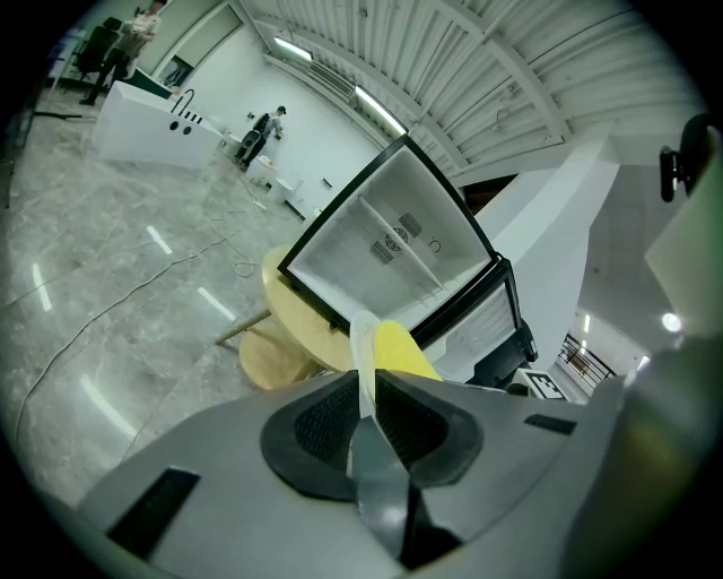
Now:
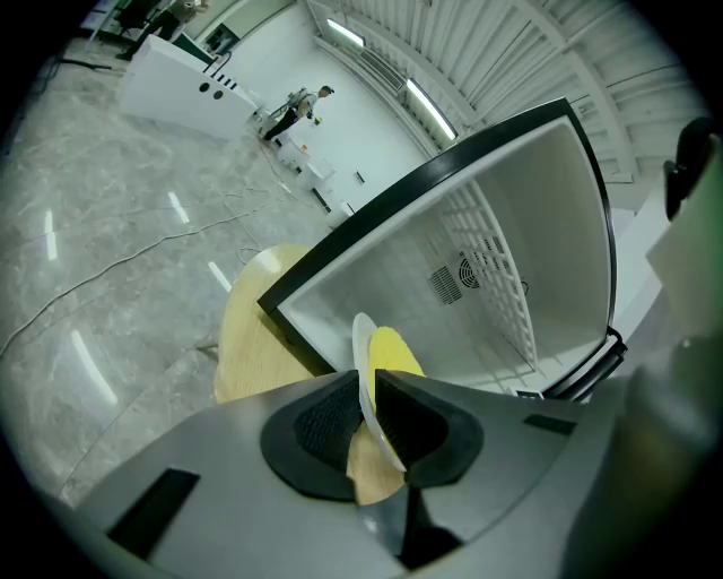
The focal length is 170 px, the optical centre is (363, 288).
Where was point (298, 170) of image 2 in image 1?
[268, 185]
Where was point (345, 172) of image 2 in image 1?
[312, 180]
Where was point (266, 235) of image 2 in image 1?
[252, 250]
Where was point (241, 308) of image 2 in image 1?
[268, 274]
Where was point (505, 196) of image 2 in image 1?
[404, 191]
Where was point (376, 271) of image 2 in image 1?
[337, 252]
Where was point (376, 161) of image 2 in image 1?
[338, 164]
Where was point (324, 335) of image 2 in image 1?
[311, 281]
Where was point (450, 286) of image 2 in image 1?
[383, 252]
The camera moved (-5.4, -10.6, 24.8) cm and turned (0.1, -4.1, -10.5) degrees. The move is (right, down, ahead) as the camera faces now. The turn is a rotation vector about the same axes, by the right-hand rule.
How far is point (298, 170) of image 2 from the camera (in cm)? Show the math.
Same point in image 1: (268, 185)
Lens distortion: too large to triangulate
Depth ≈ 297.1 cm
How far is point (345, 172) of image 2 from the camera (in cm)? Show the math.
Same point in image 1: (312, 180)
Lens distortion: too large to triangulate
Depth ≈ 315.8 cm
